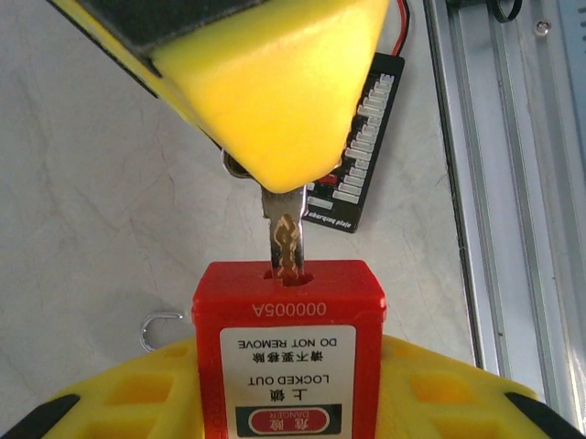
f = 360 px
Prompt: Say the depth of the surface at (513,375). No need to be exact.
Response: Around 27 cm

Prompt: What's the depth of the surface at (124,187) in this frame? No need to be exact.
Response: Around 33 cm

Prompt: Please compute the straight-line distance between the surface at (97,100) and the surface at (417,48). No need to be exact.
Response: Around 29 cm

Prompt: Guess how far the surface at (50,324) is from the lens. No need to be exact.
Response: Around 34 cm

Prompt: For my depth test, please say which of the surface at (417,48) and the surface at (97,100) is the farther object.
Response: The surface at (97,100)

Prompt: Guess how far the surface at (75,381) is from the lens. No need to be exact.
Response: Around 33 cm

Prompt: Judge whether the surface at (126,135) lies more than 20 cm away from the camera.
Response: Yes

